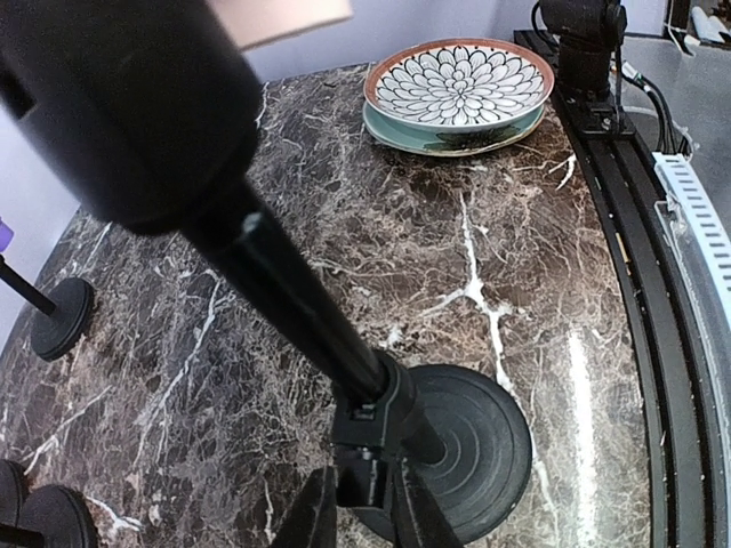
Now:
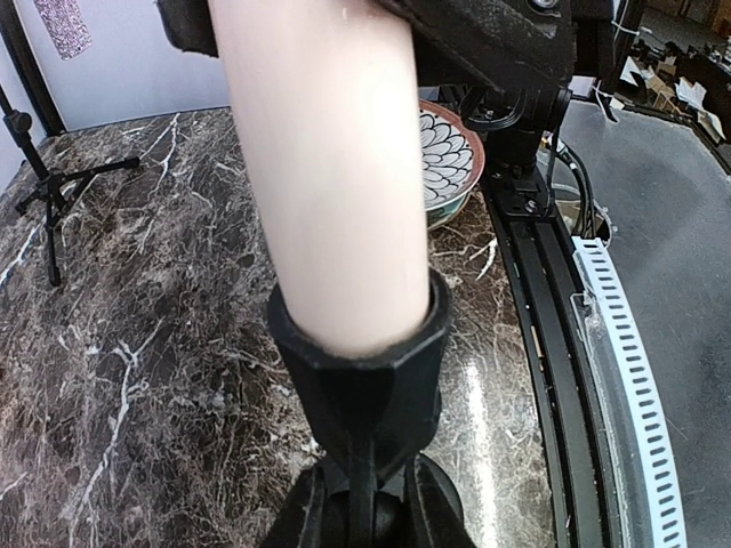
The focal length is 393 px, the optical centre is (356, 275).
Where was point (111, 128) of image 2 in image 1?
hidden
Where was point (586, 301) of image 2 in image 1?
[670, 207]
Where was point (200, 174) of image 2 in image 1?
[290, 125]
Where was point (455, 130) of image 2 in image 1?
[525, 62]
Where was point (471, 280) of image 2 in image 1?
[551, 190]
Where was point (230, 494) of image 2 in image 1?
[302, 391]
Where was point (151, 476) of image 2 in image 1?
[227, 378]
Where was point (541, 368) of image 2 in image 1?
[628, 272]
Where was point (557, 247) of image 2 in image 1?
[638, 162]
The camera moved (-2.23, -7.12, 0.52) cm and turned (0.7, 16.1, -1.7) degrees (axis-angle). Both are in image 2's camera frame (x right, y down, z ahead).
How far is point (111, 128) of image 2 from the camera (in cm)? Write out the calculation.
Same point in image 1: hidden, so can't triangulate
Depth by eye ≈ 51.1 cm
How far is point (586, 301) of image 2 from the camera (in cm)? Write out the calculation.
Same point in image 1: (670, 207)
Lens distortion: too large to triangulate
Depth by eye ≈ 31.5 cm
